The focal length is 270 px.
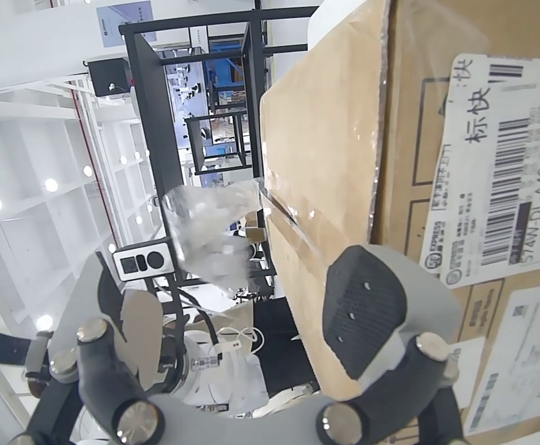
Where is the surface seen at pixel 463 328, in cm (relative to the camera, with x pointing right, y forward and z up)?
(8.9, 12.7, -4.9)

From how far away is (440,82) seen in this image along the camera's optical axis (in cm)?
8.9

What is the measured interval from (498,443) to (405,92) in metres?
0.223

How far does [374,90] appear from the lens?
9.4cm

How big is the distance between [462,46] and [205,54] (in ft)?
3.889

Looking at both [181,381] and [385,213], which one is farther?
[181,381]

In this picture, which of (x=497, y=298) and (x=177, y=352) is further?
(x=177, y=352)

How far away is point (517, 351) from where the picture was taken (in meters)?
0.138

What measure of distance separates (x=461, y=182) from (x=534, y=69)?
4.6cm

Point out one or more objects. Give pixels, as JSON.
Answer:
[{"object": "closed box", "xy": [329, 123]}]

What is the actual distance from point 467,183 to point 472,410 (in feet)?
0.439

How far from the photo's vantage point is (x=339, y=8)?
0.444 meters

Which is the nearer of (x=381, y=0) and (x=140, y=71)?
(x=381, y=0)

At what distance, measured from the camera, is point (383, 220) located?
0.348 ft

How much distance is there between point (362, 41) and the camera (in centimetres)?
9.5

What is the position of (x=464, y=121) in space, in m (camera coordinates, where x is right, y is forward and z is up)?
(0.067, 0.095, 0.034)

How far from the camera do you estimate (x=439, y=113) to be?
0.093 m

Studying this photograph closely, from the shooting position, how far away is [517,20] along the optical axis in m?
0.086
